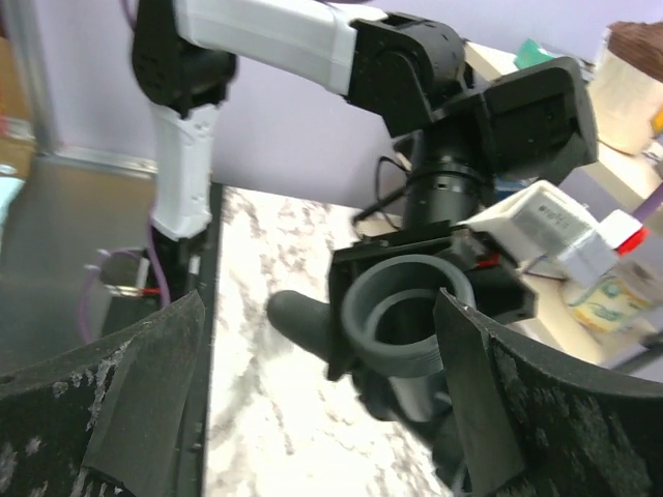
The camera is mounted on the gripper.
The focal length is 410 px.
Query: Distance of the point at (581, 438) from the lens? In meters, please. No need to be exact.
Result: 0.06
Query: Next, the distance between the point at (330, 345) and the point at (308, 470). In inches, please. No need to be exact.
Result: 15
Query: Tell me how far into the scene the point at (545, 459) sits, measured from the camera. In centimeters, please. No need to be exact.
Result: 7
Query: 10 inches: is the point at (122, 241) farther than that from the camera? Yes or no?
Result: yes
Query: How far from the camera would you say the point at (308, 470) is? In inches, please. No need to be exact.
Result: 22
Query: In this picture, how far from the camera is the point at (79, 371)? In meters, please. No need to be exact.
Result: 0.08
